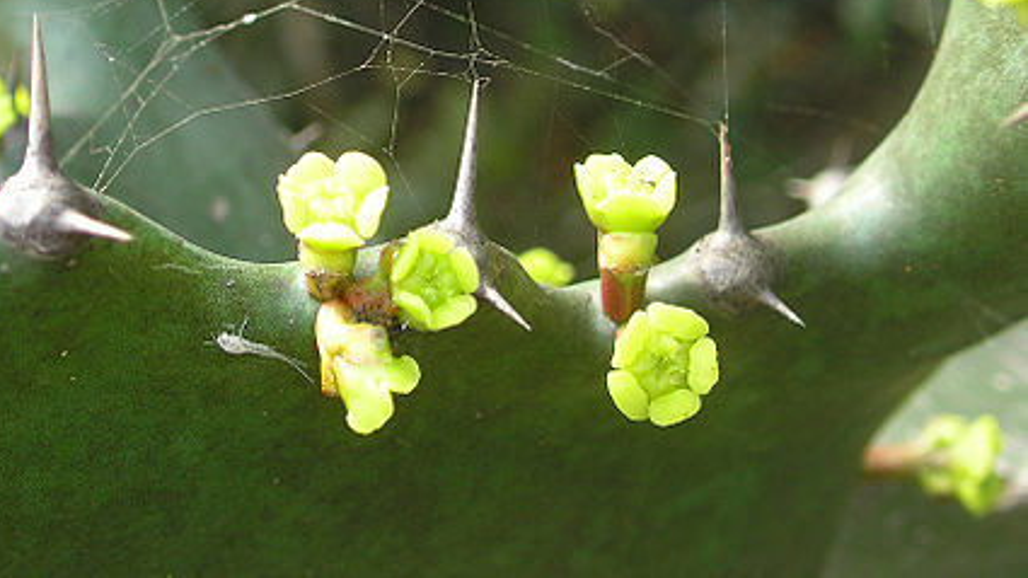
(1) Camera-to-yellow-green flower bud located at (x=332, y=214) range?
Solution: 112 millimetres
(2) I need the length of the cluster of buds located at (x=376, y=296).
Solution: 13 millimetres
